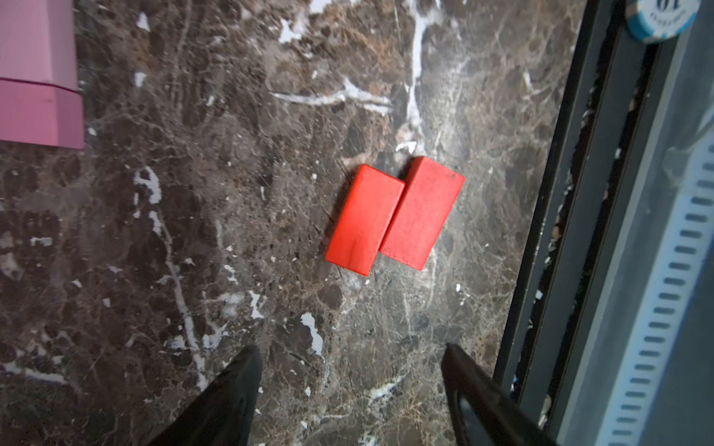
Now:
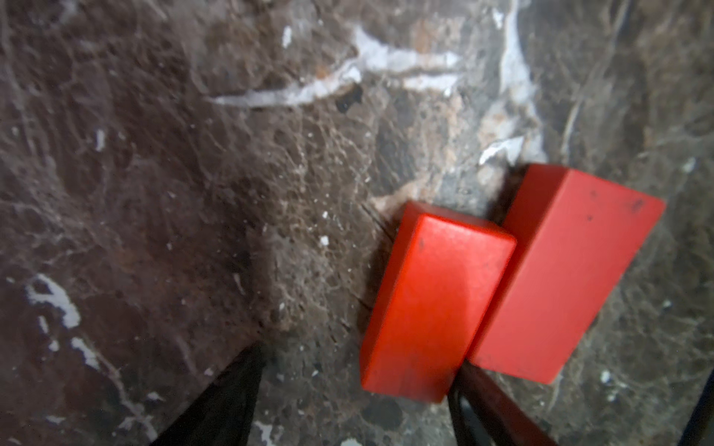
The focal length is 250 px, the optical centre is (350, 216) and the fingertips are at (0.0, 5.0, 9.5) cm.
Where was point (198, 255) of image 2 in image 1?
[244, 172]
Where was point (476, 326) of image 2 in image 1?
[385, 228]
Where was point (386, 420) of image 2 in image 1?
[332, 301]
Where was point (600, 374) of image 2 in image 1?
[455, 285]
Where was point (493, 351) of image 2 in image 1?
[392, 245]
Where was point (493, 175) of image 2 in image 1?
[401, 157]
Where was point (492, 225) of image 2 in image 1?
[398, 179]
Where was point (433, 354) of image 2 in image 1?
[363, 240]
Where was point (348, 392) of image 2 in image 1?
[312, 276]
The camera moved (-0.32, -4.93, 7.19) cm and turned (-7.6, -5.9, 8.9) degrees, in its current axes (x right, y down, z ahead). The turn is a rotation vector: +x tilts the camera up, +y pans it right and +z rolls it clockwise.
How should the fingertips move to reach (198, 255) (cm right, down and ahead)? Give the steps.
Match in image 1: (244, 172)
Lens distortion: small, but non-square pixels can throw off triangulation
Estimated depth ≈ 8.5 cm
Right of the camera = (x - centre x) * depth / focal length = (198 - 350) * 8.5 / 250 = -5.2 cm
Down from the camera = (y - centre y) * depth / focal length = (255 - 216) * 8.5 / 250 = 1.3 cm
Offset = (right, down, depth) - fingertips = (-5.2, 1.3, 8.5) - (0.0, 5.0, 9.5) = (-5.2, -3.7, -1.0) cm
Between the fingers? no
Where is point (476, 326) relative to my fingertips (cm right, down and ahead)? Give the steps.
Match in image 1: (385, 228)
Lens distortion: small
Corrected for the turn = (385, 228) rotated by (7.6, 5.9, -8.9) degrees = (411, 187)
Disparity in y = 187 - 326 = -139 px
Pixels from centre = 187 - 216 = -29 px
Depth = (focal length * move down - pixels from centre * move ahead) / disparity = (250 * (-4.93) - (-29) * 7.19) / (-139) = (-1232.5 - (-208.51)) / (-139) = -1023.99 / (-139) = 7.4 cm
Right of the camera ≈ 3.7 cm
Down from the camera ≈ 3.0 cm
Offset = (right, down, depth) - fingertips = (3.7, 3.0, 7.4) - (0.0, 5.0, 9.5) = (3.7, -2.0, -2.1) cm
Between the fingers? no
